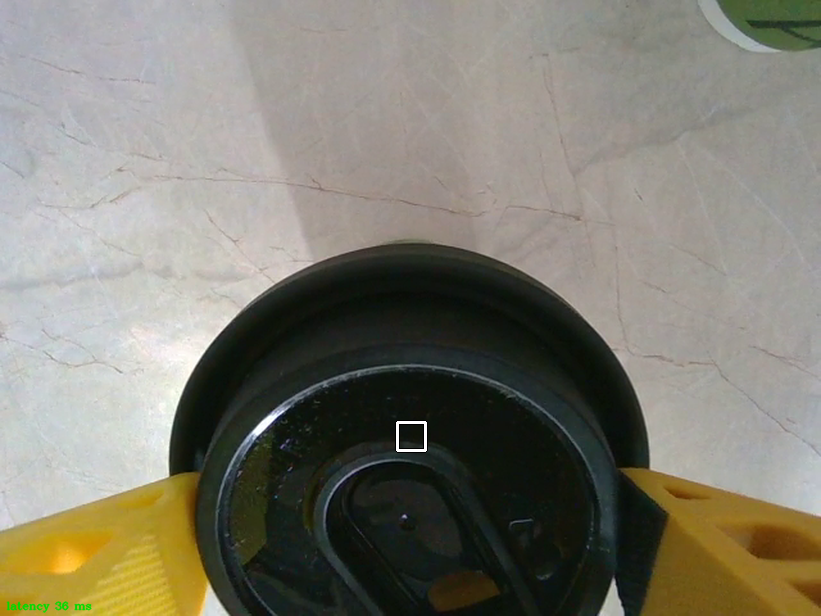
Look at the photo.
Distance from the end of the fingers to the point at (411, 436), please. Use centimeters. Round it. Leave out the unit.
2
